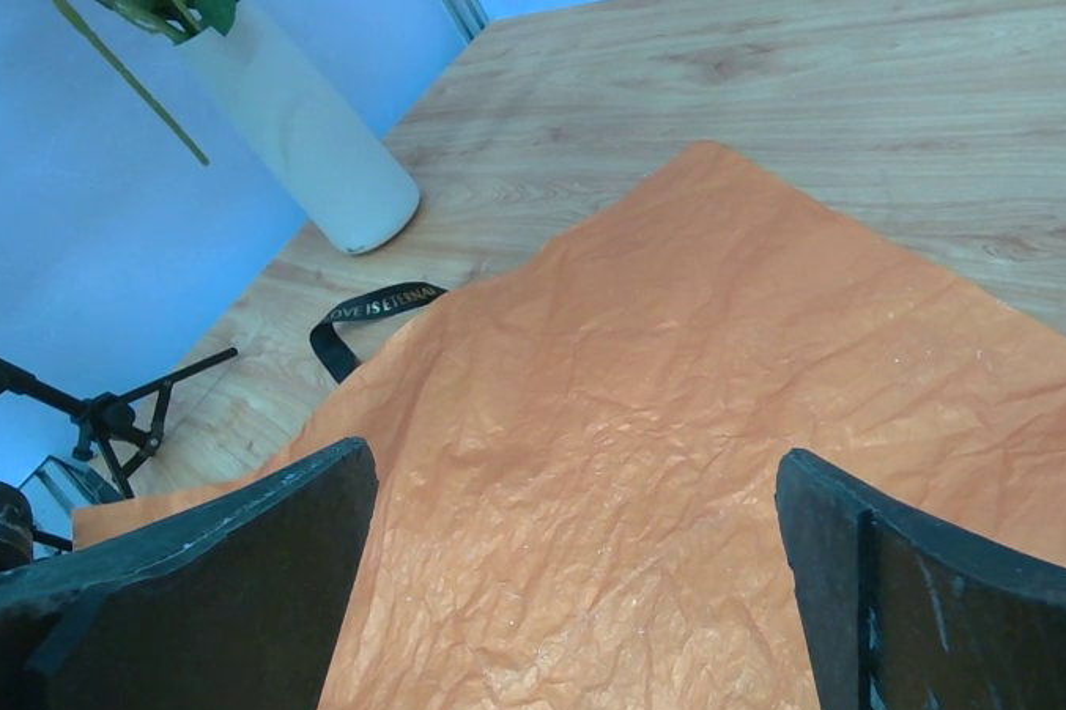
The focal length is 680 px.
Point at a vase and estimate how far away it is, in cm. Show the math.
Pixel: (320, 150)
Opposite edges: (264, 159), (340, 94)
Span in the image = √((340 − 264)² + (159 − 94)²) = 100 px
True span ≈ 8.7 cm
Depth = focal length × true span / span in the image = 680 × 8.7 / 100 = 59.2 cm
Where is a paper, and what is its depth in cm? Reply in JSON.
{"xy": [720, 331], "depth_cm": 39.8}
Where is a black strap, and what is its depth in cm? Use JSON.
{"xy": [399, 298], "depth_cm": 56.0}
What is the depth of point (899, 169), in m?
0.421
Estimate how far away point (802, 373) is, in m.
0.357
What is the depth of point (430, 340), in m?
0.481
